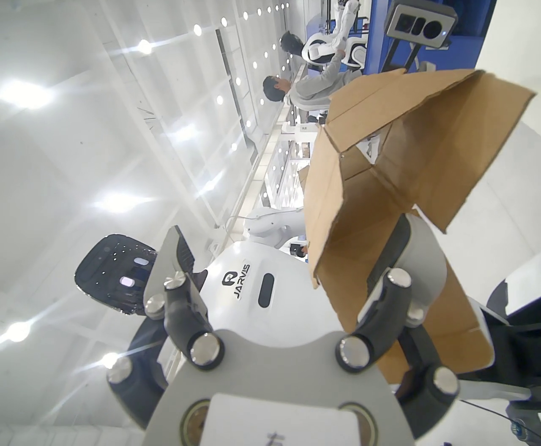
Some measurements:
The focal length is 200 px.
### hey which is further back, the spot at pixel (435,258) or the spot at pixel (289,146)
spot at pixel (289,146)

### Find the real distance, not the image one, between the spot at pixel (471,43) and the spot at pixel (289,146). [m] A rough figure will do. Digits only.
6.1

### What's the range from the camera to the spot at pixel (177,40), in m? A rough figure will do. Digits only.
3.7

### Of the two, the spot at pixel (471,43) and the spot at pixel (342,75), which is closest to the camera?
spot at pixel (471,43)

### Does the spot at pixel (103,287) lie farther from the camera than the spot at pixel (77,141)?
nope

